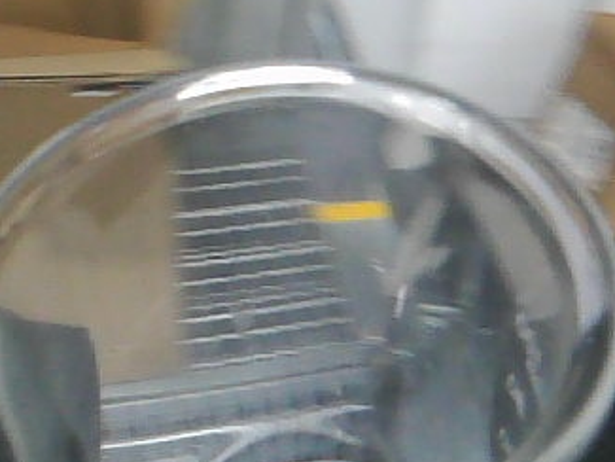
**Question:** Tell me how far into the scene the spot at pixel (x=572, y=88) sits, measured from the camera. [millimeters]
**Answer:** roughly 1198 mm

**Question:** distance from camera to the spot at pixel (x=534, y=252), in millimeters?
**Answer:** roughly 98 mm

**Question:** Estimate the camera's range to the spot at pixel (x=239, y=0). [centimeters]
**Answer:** roughly 143.8 cm

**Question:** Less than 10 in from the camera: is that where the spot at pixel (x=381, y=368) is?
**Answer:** yes

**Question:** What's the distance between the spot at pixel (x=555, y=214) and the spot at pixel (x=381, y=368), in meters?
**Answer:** roughly 0.034 m

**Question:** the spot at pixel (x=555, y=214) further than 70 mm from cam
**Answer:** yes

